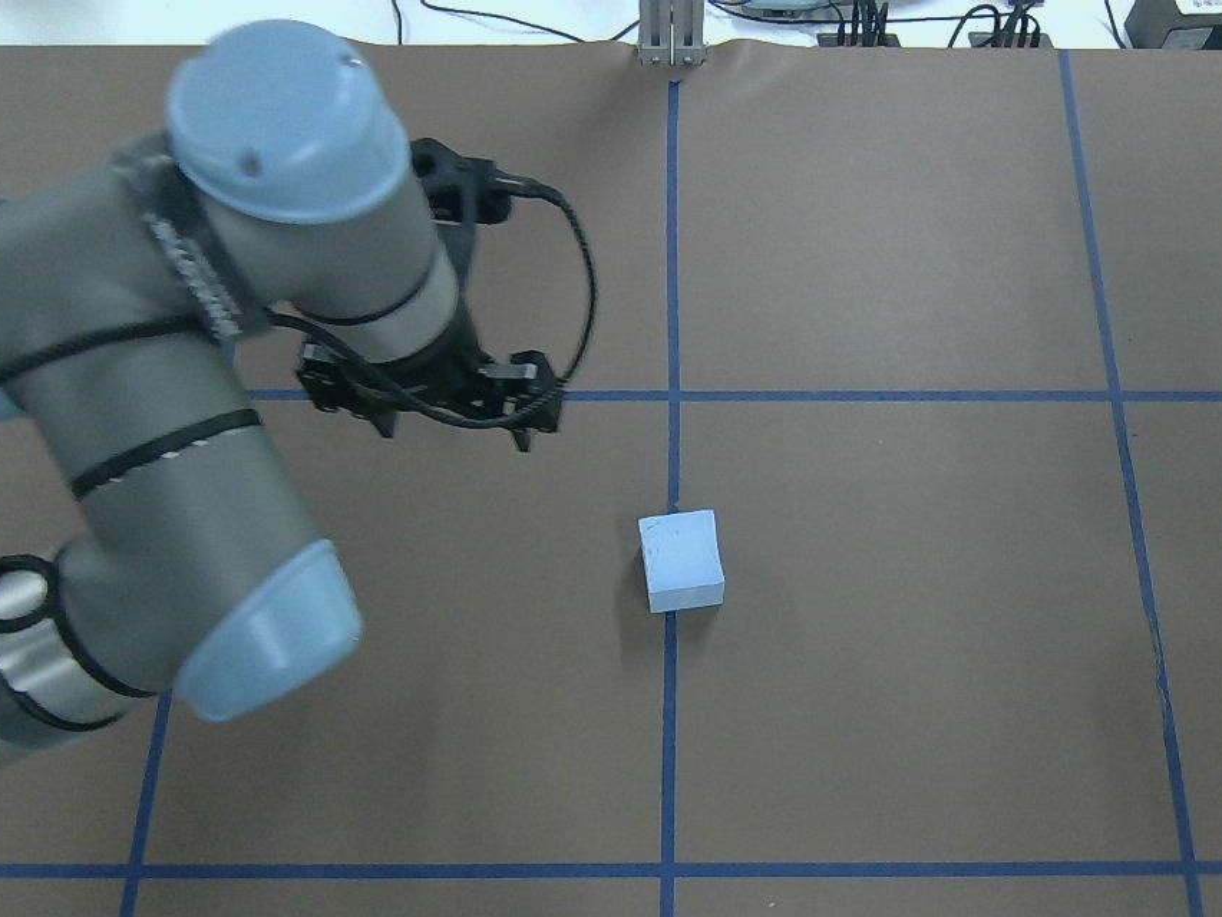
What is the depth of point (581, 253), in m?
0.954
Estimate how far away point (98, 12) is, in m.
1.199
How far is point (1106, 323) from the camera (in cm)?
93.2
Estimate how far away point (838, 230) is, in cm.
96.9
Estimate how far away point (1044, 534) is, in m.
0.856
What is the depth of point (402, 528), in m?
0.854
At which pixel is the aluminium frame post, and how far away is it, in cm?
(670, 33), 98.9 cm
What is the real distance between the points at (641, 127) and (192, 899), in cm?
79.2
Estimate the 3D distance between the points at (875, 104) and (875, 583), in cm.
51.1
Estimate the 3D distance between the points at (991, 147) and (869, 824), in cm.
66.7
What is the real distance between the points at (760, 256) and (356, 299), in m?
0.577
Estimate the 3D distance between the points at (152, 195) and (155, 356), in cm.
5.8
